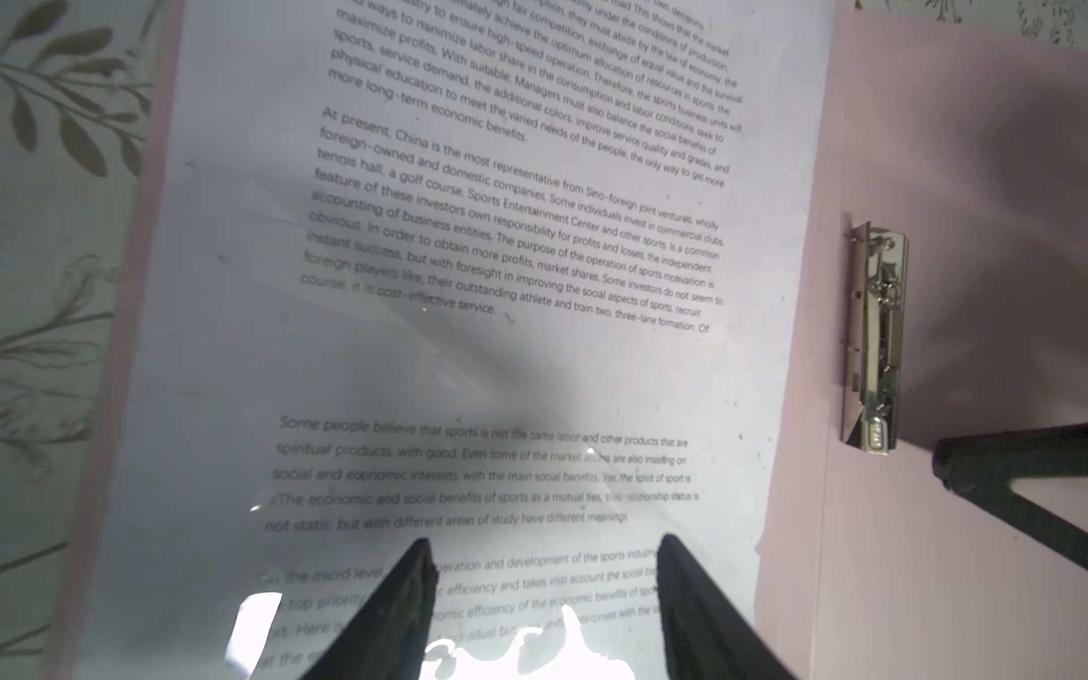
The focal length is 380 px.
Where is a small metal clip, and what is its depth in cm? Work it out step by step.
Pixel: (878, 267)
Endpoints: (869, 452), (879, 228)
Apparent size = √((879 - 869)² + (452 - 228)²) = 224 px
Physical size ≈ 9.5 cm
Depth = focal length · physical size / apparent size = 380 · 9.5 / 224 = 16.1 cm
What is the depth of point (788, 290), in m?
0.17
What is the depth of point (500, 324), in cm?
12.5
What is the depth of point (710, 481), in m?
0.15
